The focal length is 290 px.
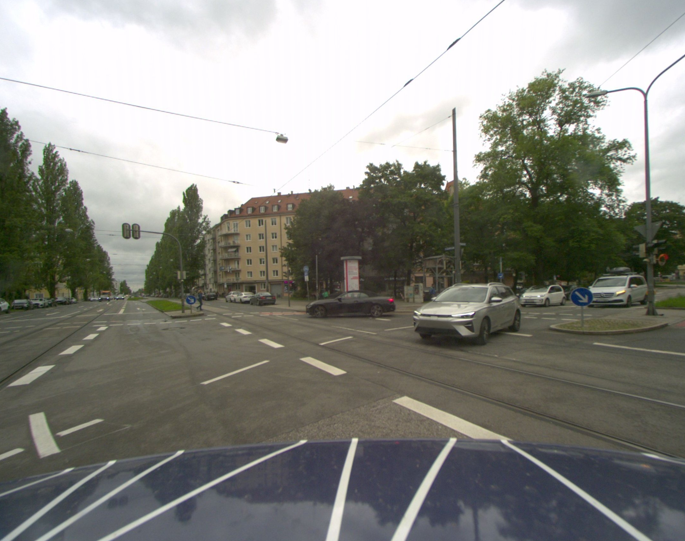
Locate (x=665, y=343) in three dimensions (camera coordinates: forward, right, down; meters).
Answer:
(6.70, 7.98, 1.81)

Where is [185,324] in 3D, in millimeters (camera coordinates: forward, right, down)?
(15316, -8142, 2836)

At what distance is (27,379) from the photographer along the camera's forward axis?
598 centimetres

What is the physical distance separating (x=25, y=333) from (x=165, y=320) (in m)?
5.80

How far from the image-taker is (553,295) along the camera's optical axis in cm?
1849

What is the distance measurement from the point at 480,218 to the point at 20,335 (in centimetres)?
3670

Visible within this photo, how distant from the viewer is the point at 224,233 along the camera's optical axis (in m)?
66.6

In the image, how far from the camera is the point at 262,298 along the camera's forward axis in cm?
2925

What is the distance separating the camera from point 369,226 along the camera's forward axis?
29.9 meters

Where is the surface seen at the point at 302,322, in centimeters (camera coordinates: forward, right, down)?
(1400, -190, 251)

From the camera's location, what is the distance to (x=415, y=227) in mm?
29520

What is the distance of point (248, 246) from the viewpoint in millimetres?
65875

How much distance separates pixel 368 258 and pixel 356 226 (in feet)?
13.7

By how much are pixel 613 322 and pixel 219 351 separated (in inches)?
503

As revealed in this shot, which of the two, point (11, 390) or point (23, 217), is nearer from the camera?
point (11, 390)

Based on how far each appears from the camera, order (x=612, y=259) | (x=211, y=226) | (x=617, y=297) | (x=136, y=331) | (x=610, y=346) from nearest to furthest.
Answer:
(x=610, y=346), (x=136, y=331), (x=617, y=297), (x=612, y=259), (x=211, y=226)

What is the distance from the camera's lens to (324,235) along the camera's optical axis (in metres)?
32.9

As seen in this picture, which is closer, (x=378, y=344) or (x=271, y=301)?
(x=378, y=344)

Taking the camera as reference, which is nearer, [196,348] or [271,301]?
[196,348]

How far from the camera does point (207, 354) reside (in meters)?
7.63

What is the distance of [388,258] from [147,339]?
24.0 metres

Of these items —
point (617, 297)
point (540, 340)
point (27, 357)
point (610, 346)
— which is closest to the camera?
point (610, 346)

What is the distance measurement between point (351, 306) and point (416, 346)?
735cm
